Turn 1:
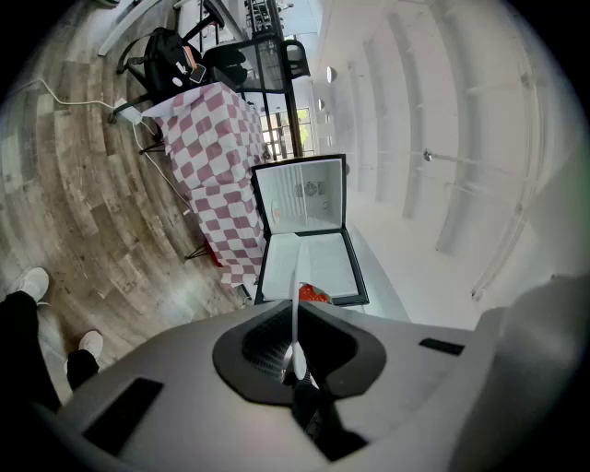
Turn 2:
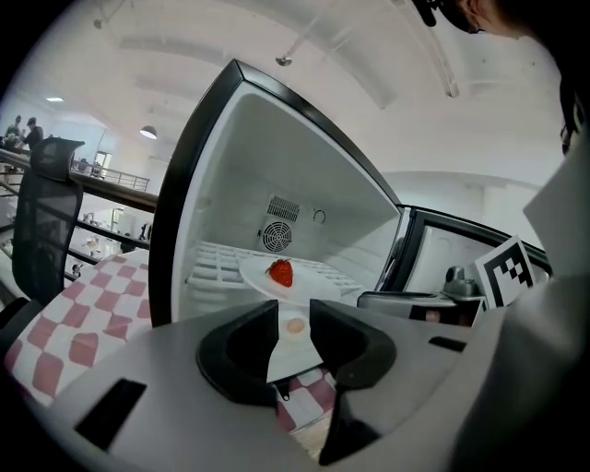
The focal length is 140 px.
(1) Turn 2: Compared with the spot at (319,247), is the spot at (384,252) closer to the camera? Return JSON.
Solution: {"estimate": true}
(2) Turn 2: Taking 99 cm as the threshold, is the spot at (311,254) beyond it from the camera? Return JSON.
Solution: {"estimate": false}
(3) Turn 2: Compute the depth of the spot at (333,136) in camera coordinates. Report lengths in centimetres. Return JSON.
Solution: {"estimate_cm": 13.6}
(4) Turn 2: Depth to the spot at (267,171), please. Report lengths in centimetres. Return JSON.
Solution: {"estimate_cm": 27.3}
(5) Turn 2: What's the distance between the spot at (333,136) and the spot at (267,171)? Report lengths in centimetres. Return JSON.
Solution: {"estimate_cm": 17.1}
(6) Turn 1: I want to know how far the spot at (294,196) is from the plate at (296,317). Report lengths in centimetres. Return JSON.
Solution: {"estimate_cm": 87.3}
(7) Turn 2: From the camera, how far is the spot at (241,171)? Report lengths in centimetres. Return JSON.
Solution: {"estimate_cm": 27.9}
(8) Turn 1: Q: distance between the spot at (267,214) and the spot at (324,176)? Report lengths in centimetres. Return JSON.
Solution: {"estimate_cm": 42.4}
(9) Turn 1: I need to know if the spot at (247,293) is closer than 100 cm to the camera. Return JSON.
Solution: {"estimate": false}
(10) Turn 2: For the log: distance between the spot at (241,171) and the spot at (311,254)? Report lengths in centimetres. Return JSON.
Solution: {"estimate_cm": 31.1}
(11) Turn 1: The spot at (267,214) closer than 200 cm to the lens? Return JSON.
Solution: {"estimate": true}
